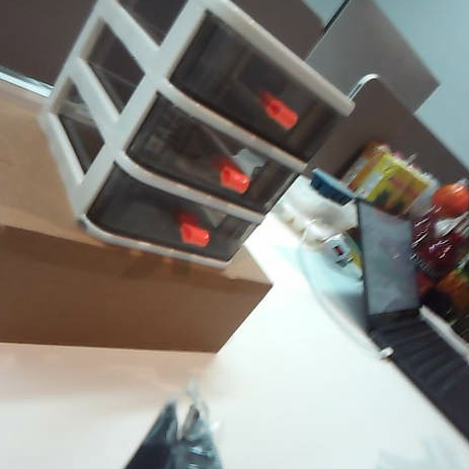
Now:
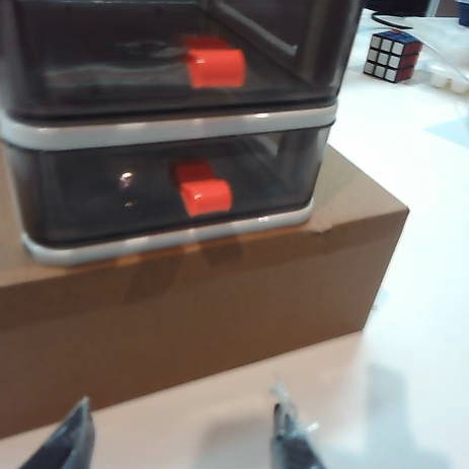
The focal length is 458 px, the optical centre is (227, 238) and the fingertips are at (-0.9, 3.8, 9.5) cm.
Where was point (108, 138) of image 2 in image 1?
[170, 188]
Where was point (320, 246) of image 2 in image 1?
[225, 286]
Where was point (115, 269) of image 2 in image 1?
[128, 255]
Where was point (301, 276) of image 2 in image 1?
[206, 301]
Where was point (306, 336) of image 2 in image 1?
[187, 343]
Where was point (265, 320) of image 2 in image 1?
[175, 322]
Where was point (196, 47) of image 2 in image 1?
[226, 164]
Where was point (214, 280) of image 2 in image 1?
[168, 283]
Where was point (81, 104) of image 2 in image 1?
[163, 165]
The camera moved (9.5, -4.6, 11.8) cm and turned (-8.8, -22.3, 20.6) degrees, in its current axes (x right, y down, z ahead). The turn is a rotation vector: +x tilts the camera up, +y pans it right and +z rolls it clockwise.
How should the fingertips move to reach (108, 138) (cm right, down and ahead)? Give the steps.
Same point in image 1: (170, 188)
Lens distortion: small
With the camera's turn undone = (170, 188) rotated by (8.8, 22.3, -20.6) degrees = (320, 106)
Parallax in x = 320 - 108 = 212 px
Pixels from centre = 320 - 227 = 93 px
Depth = (focal length × move right - pixels from centre × move ahead) / parallax = (458 × 9.5 - 93 × 11.8) / 212 = (4351 - 1097.4) / 212 = 3253.6 / 212 = 15.3 cm
Right of the camera = (x - centre x) × depth / focal length = (108 - 227) × 15.3 / 458 = -4.0 cm
Down from the camera = (y - centre y) × depth / focal length = (138 - 238) × 15.3 / 458 = -3.3 cm
Offset = (right, down, depth) - fingertips = (-4.0, -3.3, 15.3) - (-0.9, 3.8, 9.5) = (-3.1, -7.1, 5.8) cm
Between the fingers? no
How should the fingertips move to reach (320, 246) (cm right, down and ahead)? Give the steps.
Same point in image 1: (225, 286)
Lens distortion: small
With the camera's turn undone = (225, 286) rotated by (8.8, 22.3, -20.6) degrees = (414, 181)
Parallax in x = 414 - 320 = 94 px
Pixels from centre = 414 - 227 = 187 px
Depth = (focal length × move right - pixels from centre × move ahead) / parallax = (458 × 9.5 - 187 × 11.8) / 94 = (4351 - 2206.6) / 94 = 2144.4 / 94 = 22.8 cm
Right of the camera = (x - centre x) × depth / focal length = (320 - 227) × 22.8 / 458 = 4.6 cm
Down from the camera = (y - centre y) × depth / focal length = (246 - 238) × 22.8 / 458 = 0.4 cm
Offset = (right, down, depth) - fingertips = (4.6, 0.4, 22.8) - (-0.9, 3.8, 9.5) = (5.5, -3.4, 13.3) cm
Between the fingers? no
